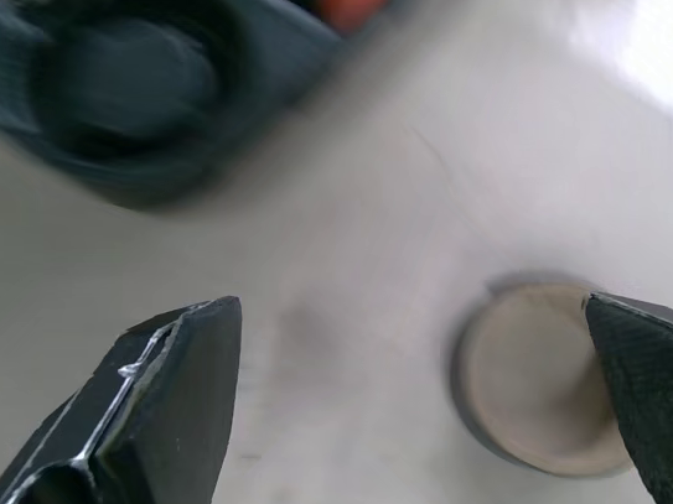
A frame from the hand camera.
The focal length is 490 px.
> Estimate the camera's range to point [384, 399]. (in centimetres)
12.8 cm
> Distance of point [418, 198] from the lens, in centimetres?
14.5 cm
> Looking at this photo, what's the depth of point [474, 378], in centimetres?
13.0 cm
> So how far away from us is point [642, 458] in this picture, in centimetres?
7.6 cm
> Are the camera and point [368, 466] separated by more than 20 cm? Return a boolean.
False
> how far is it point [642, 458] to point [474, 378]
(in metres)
0.055 m
